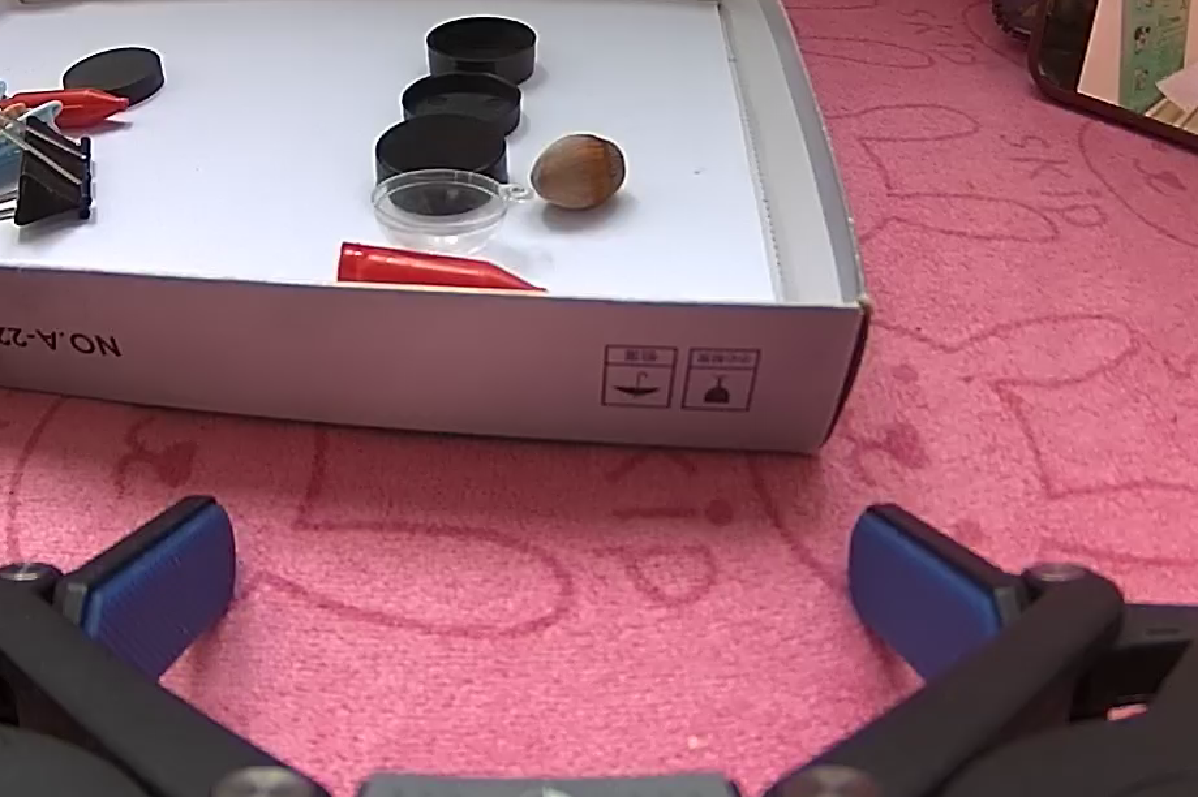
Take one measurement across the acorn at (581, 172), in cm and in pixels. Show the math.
Physical size: about 2.3 cm
Opposite edges: (532, 172), (625, 172)
Apparent size = 625 - 532 = 93 px
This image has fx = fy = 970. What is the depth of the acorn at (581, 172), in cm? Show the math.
Distance from the camera = focal length * physical size / apparent size = 970 * 2.3 / 93 = 24.0 cm
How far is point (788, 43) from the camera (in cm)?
24.7
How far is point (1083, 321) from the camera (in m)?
0.210
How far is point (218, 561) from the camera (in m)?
0.135
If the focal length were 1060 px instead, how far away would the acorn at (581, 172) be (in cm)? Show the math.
Distance from the camera = focal length * physical size / apparent size = 1060 * 2.3 / 93 = 26.2 cm
